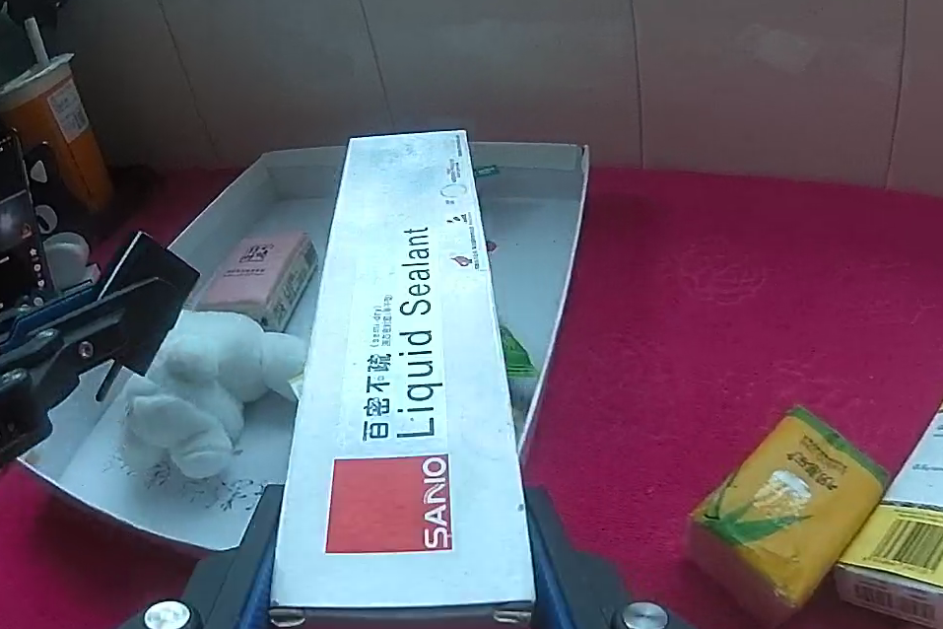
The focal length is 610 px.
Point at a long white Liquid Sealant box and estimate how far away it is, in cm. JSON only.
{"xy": [413, 366], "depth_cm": 12.5}
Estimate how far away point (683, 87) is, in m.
0.36
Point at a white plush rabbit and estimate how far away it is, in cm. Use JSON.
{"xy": [207, 394], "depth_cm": 27.0}
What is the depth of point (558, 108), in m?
0.41
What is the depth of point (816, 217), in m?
0.33
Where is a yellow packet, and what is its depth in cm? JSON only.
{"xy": [788, 515], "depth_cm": 17.2}
